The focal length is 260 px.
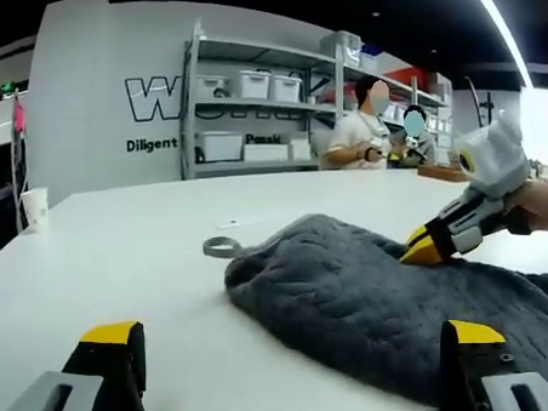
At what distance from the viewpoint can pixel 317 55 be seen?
7.543 feet

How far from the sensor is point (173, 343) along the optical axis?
0.164 metres

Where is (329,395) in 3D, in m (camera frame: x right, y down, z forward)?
(0.031, 0.114, 0.120)

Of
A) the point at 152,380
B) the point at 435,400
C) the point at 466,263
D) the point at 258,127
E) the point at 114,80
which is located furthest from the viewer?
the point at 258,127

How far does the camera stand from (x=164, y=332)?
174mm

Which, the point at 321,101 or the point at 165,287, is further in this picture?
the point at 321,101

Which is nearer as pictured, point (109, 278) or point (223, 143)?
point (109, 278)

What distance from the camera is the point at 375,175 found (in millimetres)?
1153

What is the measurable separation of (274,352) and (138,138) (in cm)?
260.5

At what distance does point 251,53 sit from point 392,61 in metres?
2.945

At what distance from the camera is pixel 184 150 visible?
8.001ft

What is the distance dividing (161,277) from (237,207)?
0.300 metres

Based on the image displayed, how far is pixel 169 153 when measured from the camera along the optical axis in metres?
2.430

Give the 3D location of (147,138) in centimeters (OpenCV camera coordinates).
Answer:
(-127.3, -66.8, 229.1)

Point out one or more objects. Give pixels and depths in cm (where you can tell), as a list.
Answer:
- shelf rack (261, 104)
- grey towel (382, 298): 16.1 cm
- white table (140, 274): 26.2 cm

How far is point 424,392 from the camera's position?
4.05 inches

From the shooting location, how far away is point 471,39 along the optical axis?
2.432m

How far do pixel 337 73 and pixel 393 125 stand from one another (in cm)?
119.1
